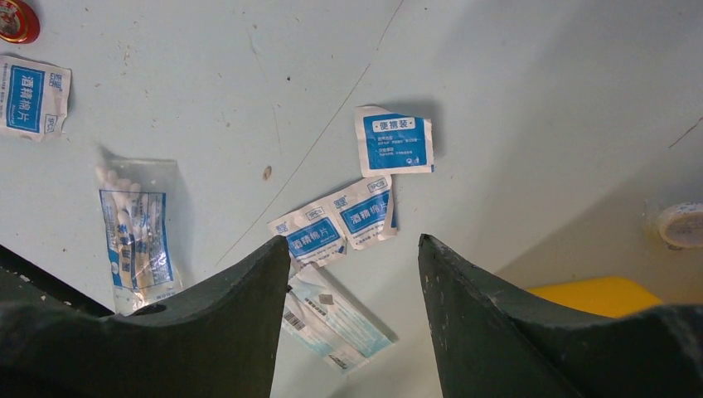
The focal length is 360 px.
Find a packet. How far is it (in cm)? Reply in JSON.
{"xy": [35, 87], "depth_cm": 22.7}
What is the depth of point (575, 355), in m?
0.049
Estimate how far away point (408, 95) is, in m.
0.230
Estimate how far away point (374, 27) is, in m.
0.216
